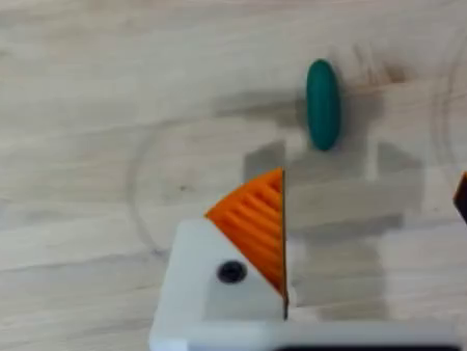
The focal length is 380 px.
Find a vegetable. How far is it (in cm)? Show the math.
Position in the image: (323, 102)
Endpoints: (324, 59), (324, 150)
Span in pixels = 150 − 59 = 91 px
Actual span ≈ 8.9 cm
Distance = focal length × actual span ÷ span in pixels = 380 × 8.9 ÷ 91 = 37.2 cm
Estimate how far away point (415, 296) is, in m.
0.410
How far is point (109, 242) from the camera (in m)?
0.417
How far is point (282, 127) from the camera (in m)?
0.409
